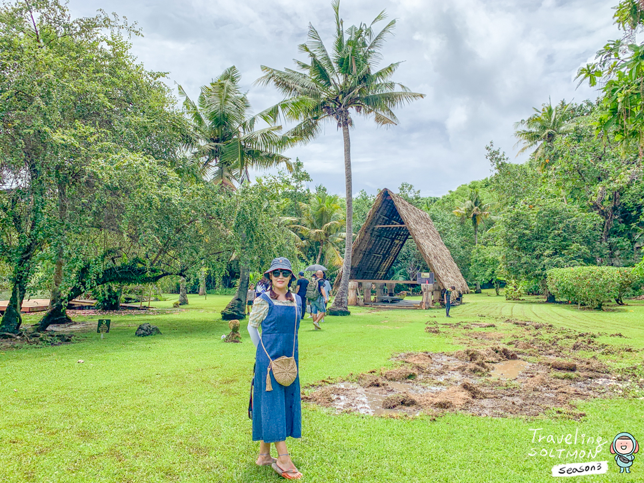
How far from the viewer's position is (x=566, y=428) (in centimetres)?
398

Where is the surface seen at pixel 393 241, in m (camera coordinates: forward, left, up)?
(22.45, -4.01, 0.00)

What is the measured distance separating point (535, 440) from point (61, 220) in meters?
9.29

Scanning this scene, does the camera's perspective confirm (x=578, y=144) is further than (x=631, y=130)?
Yes

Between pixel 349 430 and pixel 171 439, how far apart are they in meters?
1.69

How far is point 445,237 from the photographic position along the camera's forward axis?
105 ft

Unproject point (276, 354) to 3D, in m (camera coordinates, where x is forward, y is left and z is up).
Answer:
(3.21, 0.37, -0.91)

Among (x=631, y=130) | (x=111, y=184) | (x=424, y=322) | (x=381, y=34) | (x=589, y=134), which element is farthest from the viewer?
(x=589, y=134)

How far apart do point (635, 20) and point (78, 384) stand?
329 inches

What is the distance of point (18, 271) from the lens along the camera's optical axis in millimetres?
8562

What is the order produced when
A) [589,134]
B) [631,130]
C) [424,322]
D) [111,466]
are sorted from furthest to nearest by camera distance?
1. [589,134]
2. [424,322]
3. [631,130]
4. [111,466]

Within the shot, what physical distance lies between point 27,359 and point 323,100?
529 inches

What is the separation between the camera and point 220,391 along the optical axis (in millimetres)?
5242

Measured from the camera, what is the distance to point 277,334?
324cm

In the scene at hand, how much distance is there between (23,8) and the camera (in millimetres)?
10367

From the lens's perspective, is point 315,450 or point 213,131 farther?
point 213,131

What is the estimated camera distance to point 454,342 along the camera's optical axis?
9.10 m

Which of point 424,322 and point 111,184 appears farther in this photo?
point 424,322

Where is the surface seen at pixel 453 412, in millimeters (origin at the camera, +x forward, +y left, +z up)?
(4500, -1489, -1930)

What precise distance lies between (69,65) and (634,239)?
2514 cm

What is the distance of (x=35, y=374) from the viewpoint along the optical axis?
616 centimetres

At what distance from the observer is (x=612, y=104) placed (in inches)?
166

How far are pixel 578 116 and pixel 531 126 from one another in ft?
11.9
